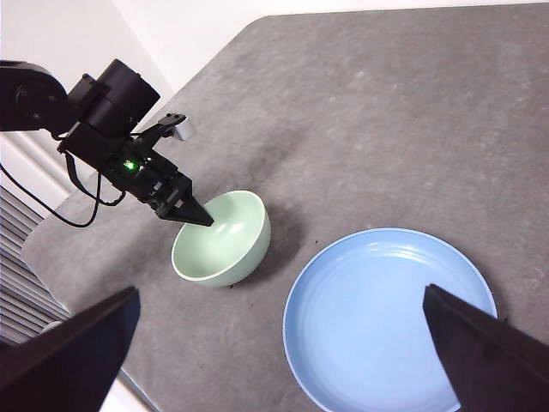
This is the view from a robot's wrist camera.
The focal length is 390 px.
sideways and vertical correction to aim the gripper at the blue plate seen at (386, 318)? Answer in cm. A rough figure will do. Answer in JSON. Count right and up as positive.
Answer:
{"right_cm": 11, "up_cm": -18}
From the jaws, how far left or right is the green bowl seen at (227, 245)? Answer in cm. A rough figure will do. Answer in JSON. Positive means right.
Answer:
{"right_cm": -7}
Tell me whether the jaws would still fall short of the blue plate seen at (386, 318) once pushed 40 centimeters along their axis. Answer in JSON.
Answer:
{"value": false}
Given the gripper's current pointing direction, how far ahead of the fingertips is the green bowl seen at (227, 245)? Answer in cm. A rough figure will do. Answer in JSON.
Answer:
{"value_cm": 37}
